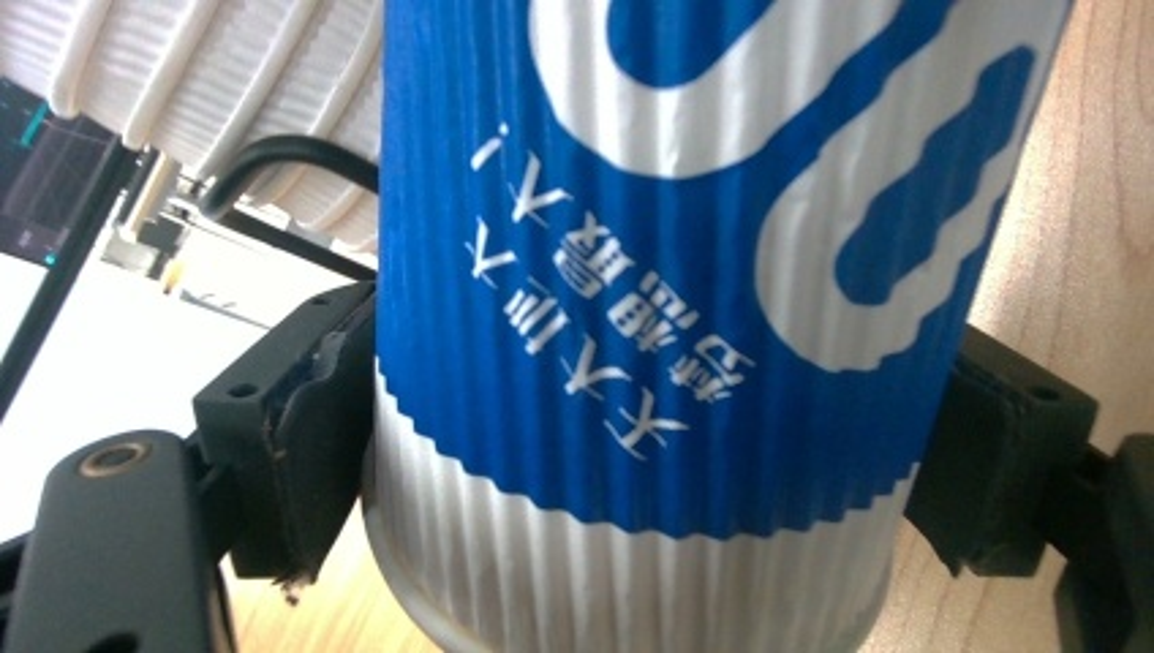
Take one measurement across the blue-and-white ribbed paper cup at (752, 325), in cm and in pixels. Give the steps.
Actual size ≈ 6.0 cm
Endpoints: (379, 325), (962, 325)
Size in pixels = 962 - 379 = 583 px
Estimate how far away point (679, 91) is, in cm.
4.4
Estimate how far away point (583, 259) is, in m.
0.05
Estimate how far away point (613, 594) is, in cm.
6.2
